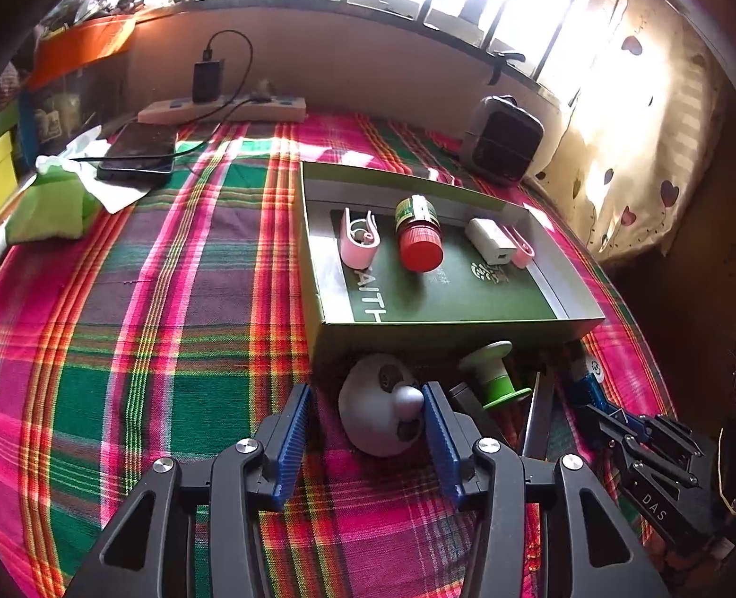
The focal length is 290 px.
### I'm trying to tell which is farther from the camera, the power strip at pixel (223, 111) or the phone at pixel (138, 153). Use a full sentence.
Ranking the power strip at pixel (223, 111) and the phone at pixel (138, 153) by depth, the farther comes out as the power strip.

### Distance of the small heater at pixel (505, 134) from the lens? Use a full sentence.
The small heater at pixel (505, 134) has a depth from the camera of 345 mm.

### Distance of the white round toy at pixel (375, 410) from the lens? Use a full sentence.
From where the picture was taken, the white round toy at pixel (375, 410) is about 108 mm away.

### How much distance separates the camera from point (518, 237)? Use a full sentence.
Point (518, 237) sits 256 mm from the camera.

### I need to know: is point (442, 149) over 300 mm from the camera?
yes

